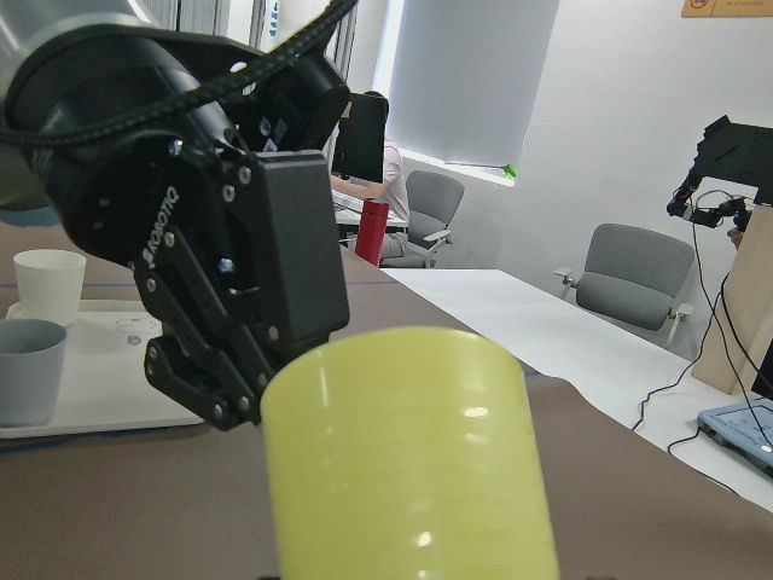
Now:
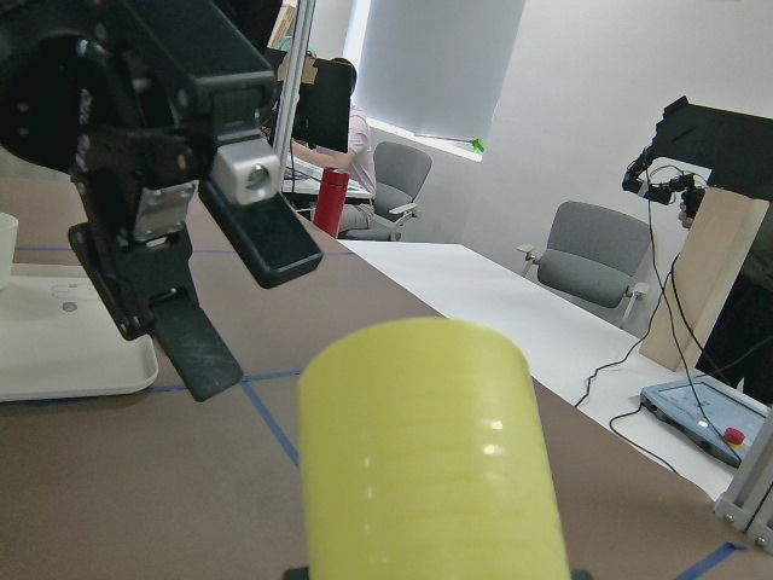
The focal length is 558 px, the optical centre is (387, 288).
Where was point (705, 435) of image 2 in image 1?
[770, 460]
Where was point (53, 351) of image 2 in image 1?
[122, 383]
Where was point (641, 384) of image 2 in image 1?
[698, 408]
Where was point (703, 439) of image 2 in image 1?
[768, 464]
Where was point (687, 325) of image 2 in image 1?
[741, 347]
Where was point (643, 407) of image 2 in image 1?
[701, 432]
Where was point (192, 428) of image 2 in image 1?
[258, 457]
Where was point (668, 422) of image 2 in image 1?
[729, 447]
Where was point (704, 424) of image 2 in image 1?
[768, 449]
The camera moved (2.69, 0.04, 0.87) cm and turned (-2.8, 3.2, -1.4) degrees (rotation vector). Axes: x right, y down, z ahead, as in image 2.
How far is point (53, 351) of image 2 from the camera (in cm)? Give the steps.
Same point in image 1: (122, 383)
Lens distortion: small
Without the rotation = (122, 383) rotated by (2.8, -3.2, 1.4) degrees = (83, 350)
Parallax in x = 83 - 53 = 30 px
Pixels from centre = 83 - 387 = -304 px
Depth = (focal length × move right - pixels from centre × move ahead) / parallax = (558 × 2.69 - (-304) × 0.87) / 30 = (1501.02 - (-264.48)) / 30 = 1765.5 / 30 = 58.9 cm
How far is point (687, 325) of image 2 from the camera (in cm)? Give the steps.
Same point in image 1: (741, 347)
Lens distortion: small
Without the rotation = (741, 347) rotated by (2.8, -3.2, 1.4) degrees = (696, 326)
Parallax in x = 696 - 687 = 9 px, too small to triangulate
Estimated depth ≈ 120.8 cm
